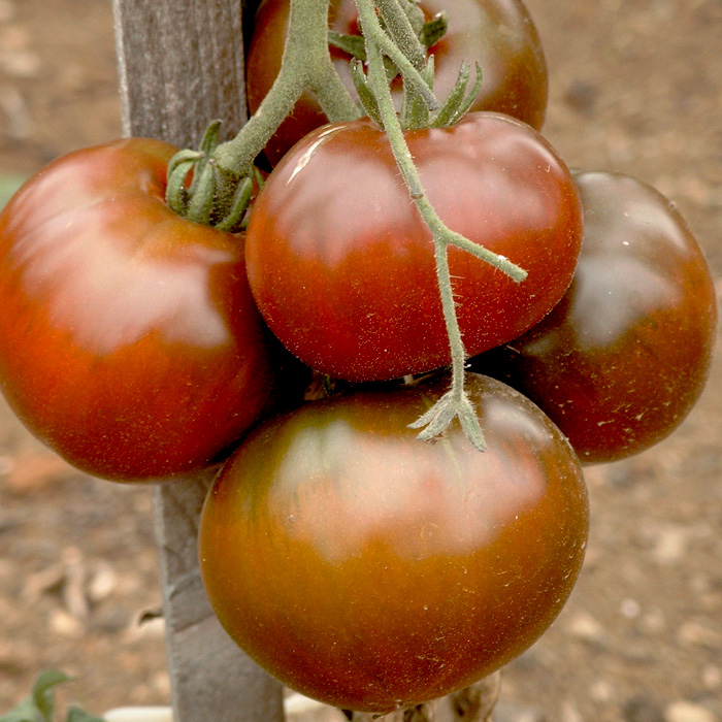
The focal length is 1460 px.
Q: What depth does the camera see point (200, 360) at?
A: Point (200, 360) lies at roughly 290 millimetres from the camera.
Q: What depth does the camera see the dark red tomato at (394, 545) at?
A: The dark red tomato at (394, 545) lies at roughly 277 millimetres from the camera.
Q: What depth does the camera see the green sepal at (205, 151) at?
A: The green sepal at (205, 151) lies at roughly 309 millimetres from the camera.
